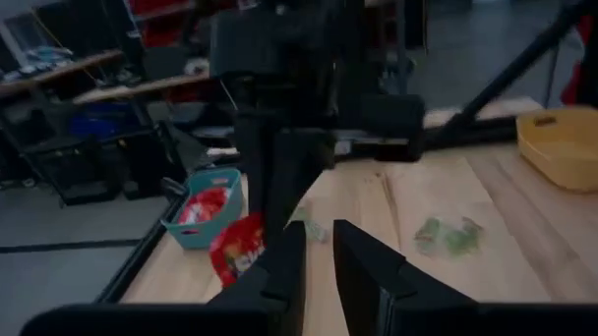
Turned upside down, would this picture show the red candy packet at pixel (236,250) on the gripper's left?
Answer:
no
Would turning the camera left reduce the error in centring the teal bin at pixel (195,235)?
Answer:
yes
